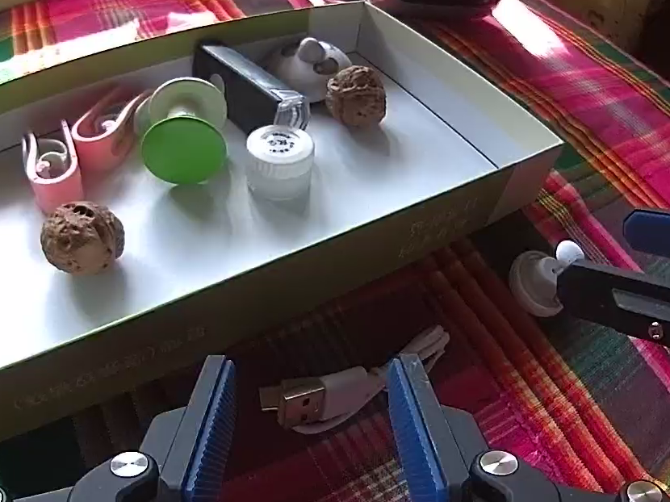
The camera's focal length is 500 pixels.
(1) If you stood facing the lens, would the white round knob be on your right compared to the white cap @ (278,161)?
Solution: no
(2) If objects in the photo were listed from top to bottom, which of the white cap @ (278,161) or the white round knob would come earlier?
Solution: the white cap
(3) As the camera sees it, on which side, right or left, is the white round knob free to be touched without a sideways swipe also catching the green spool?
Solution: right
